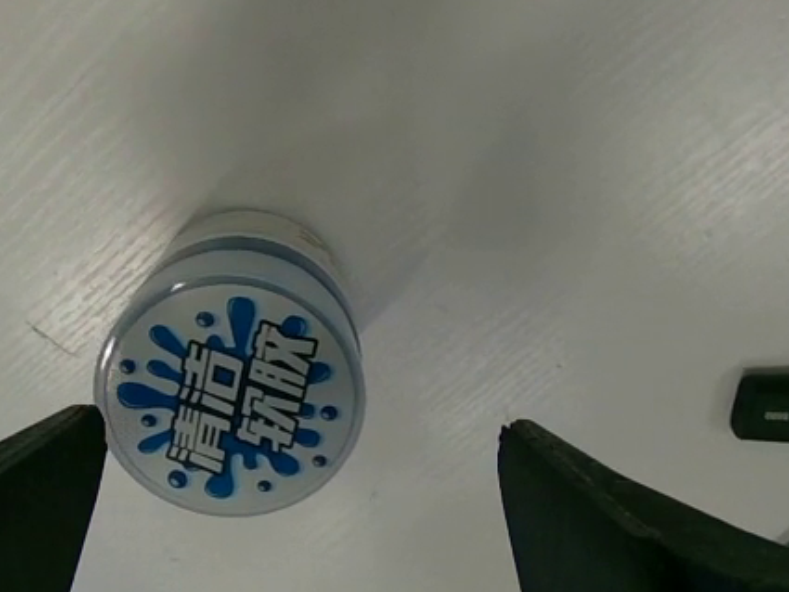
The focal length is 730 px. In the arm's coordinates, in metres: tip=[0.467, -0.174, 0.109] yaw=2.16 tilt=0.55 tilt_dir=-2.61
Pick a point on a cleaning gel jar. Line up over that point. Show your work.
Cleaning gel jar: pixel (231, 386)
Where the gripper would land: (297, 385)
Gap right in the image ≈ -0.016 m
Gap up in the image ≈ 0.000 m
Image right, in the arm's axes = (cos(yaw), sin(yaw)) = (cos(2.16), sin(2.16)) = (-0.556, 0.831)
Image up, in the arm's axes = (-sin(yaw), cos(yaw)) = (-0.831, -0.556)
Move = gap right × image right + gap up × image up = -0.016 × (-0.556, 0.831) + 0.000 × (-0.831, -0.556) = (0.009, -0.013) m
Goal = tip + move = (0.467, -0.174) + (0.009, -0.013) = (0.476, -0.187) m
Length of the move = √(0.009² + (-0.013)²) = 0.016 m
Lined up to begin with (within 0.02 m)? 0.016 < 0.02, so yes
